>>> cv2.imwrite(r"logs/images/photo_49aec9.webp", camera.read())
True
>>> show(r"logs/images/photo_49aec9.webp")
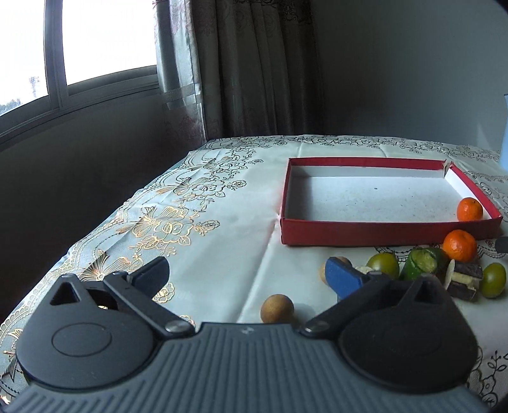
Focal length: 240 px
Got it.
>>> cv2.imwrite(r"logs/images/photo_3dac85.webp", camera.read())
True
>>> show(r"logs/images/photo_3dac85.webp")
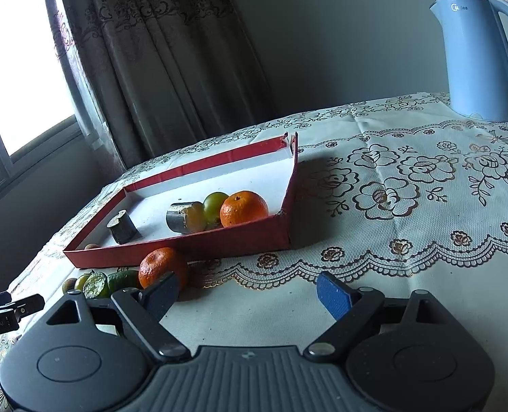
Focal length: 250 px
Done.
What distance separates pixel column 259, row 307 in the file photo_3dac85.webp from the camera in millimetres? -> 164
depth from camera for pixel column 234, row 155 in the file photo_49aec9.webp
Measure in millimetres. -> 549
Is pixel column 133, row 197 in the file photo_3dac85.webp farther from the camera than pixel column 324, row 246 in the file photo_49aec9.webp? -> yes
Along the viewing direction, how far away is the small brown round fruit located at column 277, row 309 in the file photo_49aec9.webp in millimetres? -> 163
